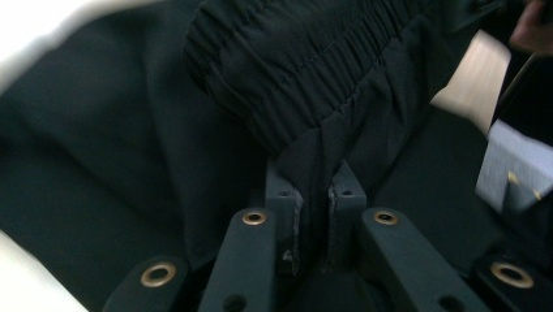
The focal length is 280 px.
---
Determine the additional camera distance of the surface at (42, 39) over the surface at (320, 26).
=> 112 mm
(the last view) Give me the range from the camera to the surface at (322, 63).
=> 95 mm
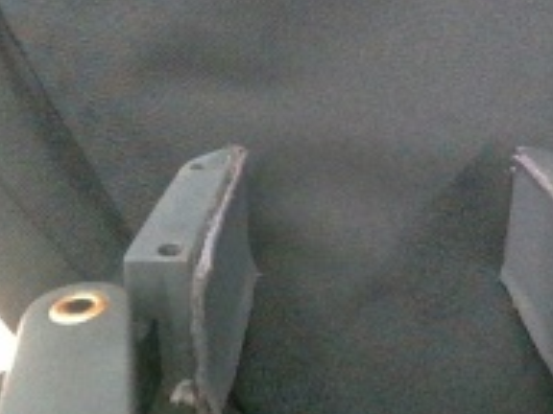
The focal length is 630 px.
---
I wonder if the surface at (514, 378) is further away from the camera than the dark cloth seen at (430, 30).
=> no
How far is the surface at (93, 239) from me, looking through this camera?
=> 133 mm
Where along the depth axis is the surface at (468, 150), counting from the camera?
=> 135 mm
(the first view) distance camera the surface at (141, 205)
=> 151 mm
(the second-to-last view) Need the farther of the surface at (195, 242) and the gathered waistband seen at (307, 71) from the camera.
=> the surface at (195, 242)
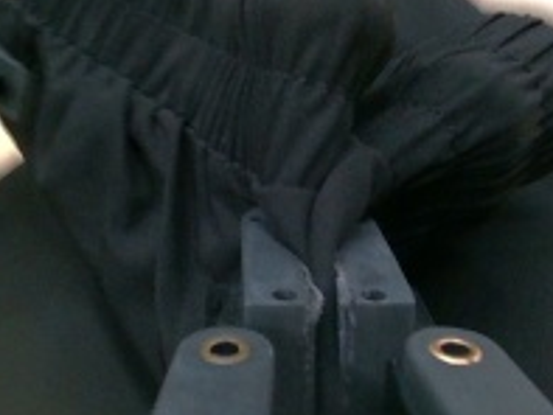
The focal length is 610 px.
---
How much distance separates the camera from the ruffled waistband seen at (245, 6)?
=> 118 mm
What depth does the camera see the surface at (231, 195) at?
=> 125 mm
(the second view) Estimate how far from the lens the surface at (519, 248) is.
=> 105 mm
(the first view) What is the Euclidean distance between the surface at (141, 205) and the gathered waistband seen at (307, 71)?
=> 115 mm
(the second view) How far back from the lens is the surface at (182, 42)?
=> 156 mm
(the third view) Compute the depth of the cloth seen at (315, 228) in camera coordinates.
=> 94 mm
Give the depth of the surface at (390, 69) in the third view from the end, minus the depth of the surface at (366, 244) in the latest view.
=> 26 mm
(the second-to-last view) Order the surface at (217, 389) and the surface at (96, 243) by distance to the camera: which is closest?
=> the surface at (217, 389)
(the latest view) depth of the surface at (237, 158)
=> 123 mm
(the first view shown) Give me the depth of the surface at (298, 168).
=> 87 mm
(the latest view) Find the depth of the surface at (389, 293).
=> 81 mm
